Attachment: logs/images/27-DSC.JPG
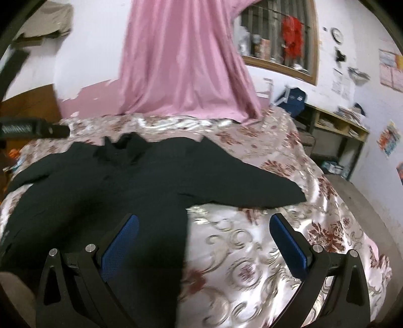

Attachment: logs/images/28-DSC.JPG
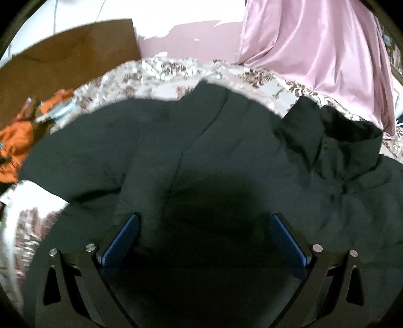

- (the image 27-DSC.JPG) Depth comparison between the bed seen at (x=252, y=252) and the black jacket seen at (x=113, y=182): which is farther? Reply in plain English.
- The black jacket, by depth.
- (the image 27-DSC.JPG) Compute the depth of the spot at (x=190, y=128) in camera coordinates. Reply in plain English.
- Roughly 88.5 centimeters from the viewpoint.
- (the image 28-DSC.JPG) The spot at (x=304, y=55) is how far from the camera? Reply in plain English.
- It's about 54.8 centimeters away.
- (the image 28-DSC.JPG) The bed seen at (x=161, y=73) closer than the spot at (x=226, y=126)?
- No
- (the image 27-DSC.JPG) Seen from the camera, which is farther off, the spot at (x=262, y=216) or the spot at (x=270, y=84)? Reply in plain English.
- The spot at (x=270, y=84) is further.
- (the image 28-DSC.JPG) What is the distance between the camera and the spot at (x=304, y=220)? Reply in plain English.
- About 12.8 centimeters from the camera.
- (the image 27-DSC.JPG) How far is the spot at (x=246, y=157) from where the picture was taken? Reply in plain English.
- Approximately 61.9 centimeters.
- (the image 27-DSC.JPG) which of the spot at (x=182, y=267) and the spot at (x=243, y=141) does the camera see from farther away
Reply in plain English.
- The farther one is the spot at (x=243, y=141).
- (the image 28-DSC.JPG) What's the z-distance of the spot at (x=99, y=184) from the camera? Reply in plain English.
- It's roughly 12.1 centimeters from the lens.
